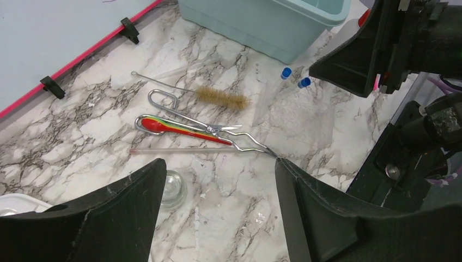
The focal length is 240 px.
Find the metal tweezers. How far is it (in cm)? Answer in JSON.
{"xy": [212, 129], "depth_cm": 38.3}
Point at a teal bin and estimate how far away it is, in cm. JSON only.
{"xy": [278, 27], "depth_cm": 38.4}
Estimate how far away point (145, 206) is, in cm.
11.1
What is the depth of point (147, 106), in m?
0.382
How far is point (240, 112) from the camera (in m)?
0.415
